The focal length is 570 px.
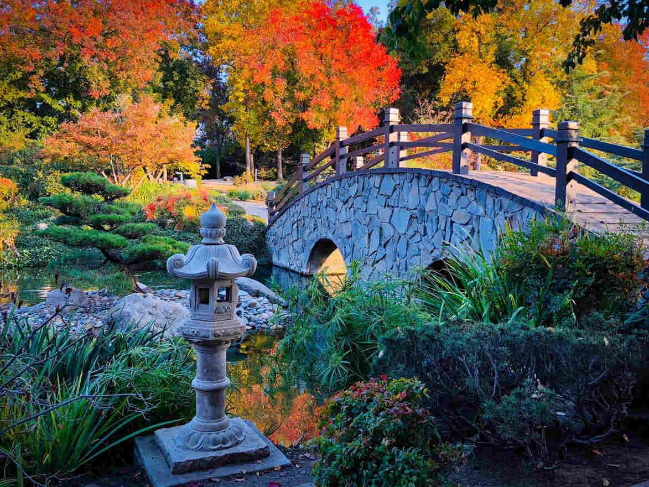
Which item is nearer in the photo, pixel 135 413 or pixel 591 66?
pixel 135 413

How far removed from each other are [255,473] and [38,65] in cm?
2231

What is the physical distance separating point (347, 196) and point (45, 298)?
20.9ft

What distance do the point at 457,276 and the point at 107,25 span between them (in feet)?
65.7

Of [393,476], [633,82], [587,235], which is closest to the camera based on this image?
[393,476]

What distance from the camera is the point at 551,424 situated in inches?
119

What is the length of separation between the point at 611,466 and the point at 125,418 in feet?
10.0

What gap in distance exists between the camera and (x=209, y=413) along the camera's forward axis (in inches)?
142

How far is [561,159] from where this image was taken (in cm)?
616

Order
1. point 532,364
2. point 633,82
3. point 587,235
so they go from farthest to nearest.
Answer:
point 633,82
point 587,235
point 532,364

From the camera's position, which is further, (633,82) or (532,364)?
(633,82)

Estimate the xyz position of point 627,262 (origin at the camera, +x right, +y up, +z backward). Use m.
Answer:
(2.32, -0.14, -4.31)

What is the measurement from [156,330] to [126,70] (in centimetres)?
1831

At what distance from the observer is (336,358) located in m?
4.84

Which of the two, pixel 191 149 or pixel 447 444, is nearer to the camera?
pixel 447 444

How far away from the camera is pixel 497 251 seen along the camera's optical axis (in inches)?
211

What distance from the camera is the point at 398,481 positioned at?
7.87 feet

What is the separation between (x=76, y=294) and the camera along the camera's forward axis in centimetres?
1002

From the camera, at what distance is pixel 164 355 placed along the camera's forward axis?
4995mm

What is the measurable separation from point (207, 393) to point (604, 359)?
2341 millimetres

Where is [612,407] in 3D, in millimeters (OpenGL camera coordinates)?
(1635, -929, -3199)

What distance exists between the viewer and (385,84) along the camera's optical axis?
2210cm

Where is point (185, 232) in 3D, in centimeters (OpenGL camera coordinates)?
(-400, 31, -1647)
